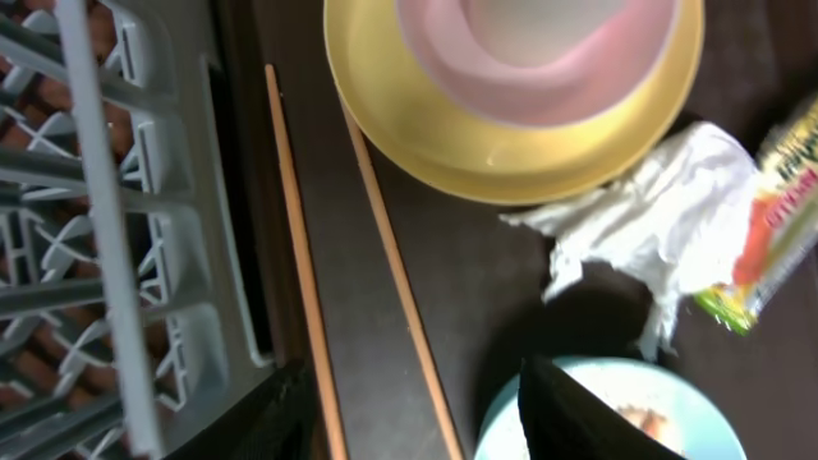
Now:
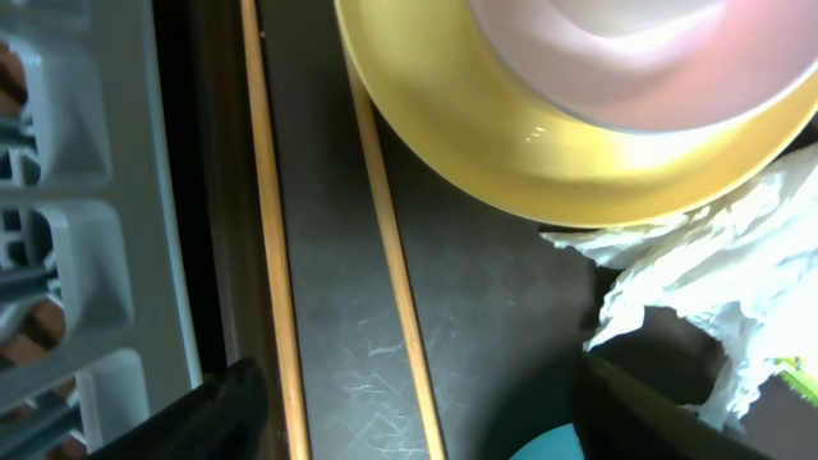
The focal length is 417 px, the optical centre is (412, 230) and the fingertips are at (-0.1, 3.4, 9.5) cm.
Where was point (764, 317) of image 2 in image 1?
[676, 260]
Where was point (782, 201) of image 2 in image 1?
[666, 168]
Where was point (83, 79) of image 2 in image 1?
[176, 132]
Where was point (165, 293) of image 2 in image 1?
[228, 273]
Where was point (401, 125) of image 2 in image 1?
[386, 146]
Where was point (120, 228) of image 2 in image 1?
[201, 225]
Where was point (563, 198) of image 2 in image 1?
[511, 184]
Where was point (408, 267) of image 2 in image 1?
[402, 256]
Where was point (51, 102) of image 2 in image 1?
[159, 148]
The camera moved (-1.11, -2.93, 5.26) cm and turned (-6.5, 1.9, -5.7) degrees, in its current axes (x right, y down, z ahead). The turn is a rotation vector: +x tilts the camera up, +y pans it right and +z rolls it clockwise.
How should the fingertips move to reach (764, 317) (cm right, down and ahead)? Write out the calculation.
In image 1: (676, 260)
Lens distortion: small
Corrected for the turn = (676, 260) rotated by (6.5, -1.9, 5.7) degrees = (654, 237)
Disparity in x = 654 - 764 = -110 px
Pixels from centre = 654 - 412 = 242 px
Depth = (focal length * move right - pixels from centre * move ahead) / disparity = (417 * (-1.11) - 242 * 5.26) / (-110) = (-462.87 - 1272.92) / (-110) = -1735.79 / (-110) = 15.8 cm
Right of the camera ~ 13.6 cm
Down from the camera ~ 3.3 cm
Offset = (right, down, depth) - fingertips = (13.6, 3.3, 15.8) - (-0.1, 3.4, 9.5) = (13.7, -0.1, 6.3) cm
Between the fingers? no
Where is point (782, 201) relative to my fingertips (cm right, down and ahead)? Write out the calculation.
In image 1: (666, 168)
Lens distortion: small
Corrected for the turn = (666, 168) rotated by (6.5, -1.9, 5.7) degrees = (659, 146)
Disparity in x = 659 - 782 = -123 px
Pixels from centre = 659 - 412 = 247 px
Depth = (focal length * move right - pixels from centre * move ahead) / disparity = (417 * (-1.11) - 247 * 5.26) / (-123) = (-462.87 - 1299.22) / (-123) = -1762.09 / (-123) = 14.3 cm
Right of the camera ~ 12.9 cm
Down from the camera ~ -1.0 cm
Offset = (right, down, depth) - fingertips = (12.9, -1.0, 14.3) - (-0.1, 3.4, 9.5) = (13.0, -4.4, 4.8) cm
Between the fingers? no
